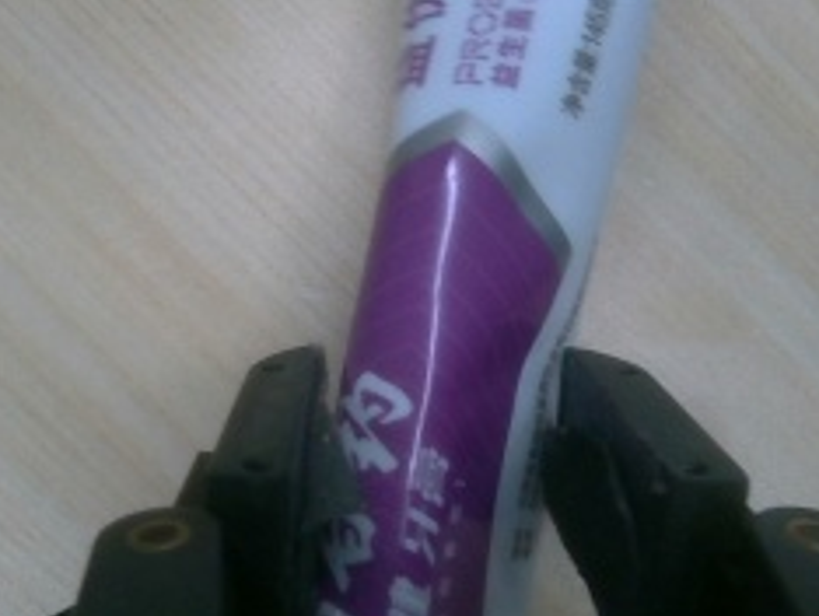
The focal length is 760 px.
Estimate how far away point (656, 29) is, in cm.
12.6
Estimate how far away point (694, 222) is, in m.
0.125
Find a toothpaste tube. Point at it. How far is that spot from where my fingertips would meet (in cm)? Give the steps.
Where the fingertips would meet: at (429, 400), depth: about 11.2 cm
Toothpaste tube: at (526, 5), depth: about 10.6 cm
Forward = object depth - fingertip depth = 10.6 - 11.2 = -0.6 cm
Right of the fingertips: about 1.3 cm
Down from the fingertips: about -5.5 cm
Distance = sqrt(forward^2 + right^2 + down^2) = sqrt((-0.6)^2 + 1.3^2 + (-5.5)^2) = 5.7 cm
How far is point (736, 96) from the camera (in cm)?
12.6
